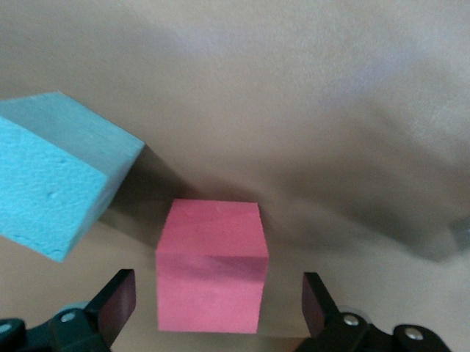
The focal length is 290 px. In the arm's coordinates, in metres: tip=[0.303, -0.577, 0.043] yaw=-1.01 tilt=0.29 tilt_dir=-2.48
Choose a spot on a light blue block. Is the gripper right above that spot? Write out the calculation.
Light blue block: at (51, 180)
Where the gripper would land: (219, 286)
Gap right in the image: about -0.071 m
Gap up in the image: about 0.073 m
Image right, in the arm's axes = (cos(yaw), sin(yaw)) = (cos(-1.01), sin(-1.01)) = (0.532, -0.847)
Image up, in the arm's axes = (-sin(yaw), cos(yaw)) = (0.847, 0.532)
Move = gap right * image right + gap up * image up = -0.071 * (0.532, -0.847) + 0.073 * (0.847, 0.532) = (0.024, 0.099) m
New position = tip + move = (0.303, -0.577) + (0.024, 0.099) = (0.327, -0.478) m
Length of the move = sqrt(0.024^2 + 0.099^2) = 0.102 m
Lined up (within 0.02 m)? 0.102 >= 0.02, so no
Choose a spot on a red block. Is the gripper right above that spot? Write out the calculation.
Red block: at (211, 266)
Where the gripper would land: (219, 286)
Gap right in the image: about -0.002 m
Gap up in the image: about 0.020 m
Image right, in the arm's axes = (cos(yaw), sin(yaw)) = (cos(-1.01), sin(-1.01)) = (0.532, -0.847)
Image up, in the arm's axes = (-sin(yaw), cos(yaw)) = (0.847, 0.532)
Move = gap right * image right + gap up * image up = -0.002 * (0.532, -0.847) + 0.020 * (0.847, 0.532) = (0.016, 0.012) m
New position = tip + move = (0.303, -0.577) + (0.016, 0.012) = (0.319, -0.565) m
Length of the move = sqrt(0.016^2 + 0.012^2) = 0.02000 m
Lined up (within 0.02 m)? 0.02000 >= 0.02, so no
